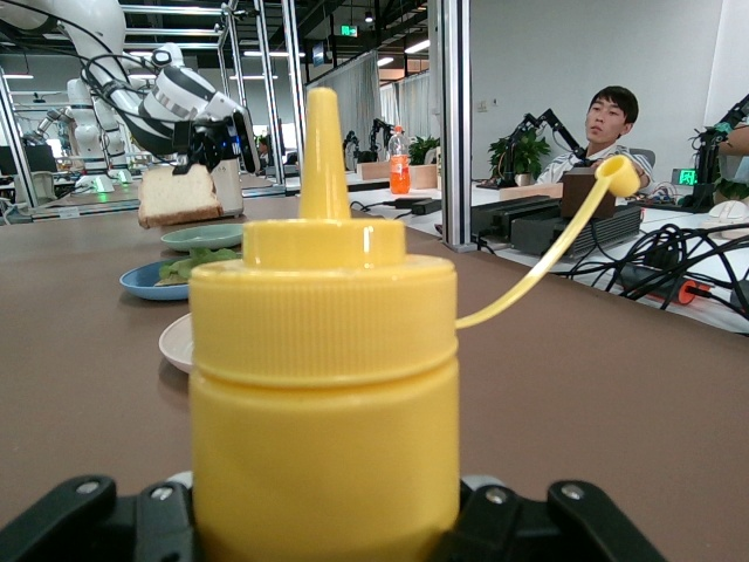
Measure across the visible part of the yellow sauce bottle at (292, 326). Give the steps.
True size ≈ 5.4 cm
Edge pixels: (193, 328), (454, 323)
Size in the image = √((454 − 193)² + (328 − 323)²) = 261 px
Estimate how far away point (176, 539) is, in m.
0.09
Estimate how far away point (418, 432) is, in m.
0.09
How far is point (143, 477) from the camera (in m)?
0.28
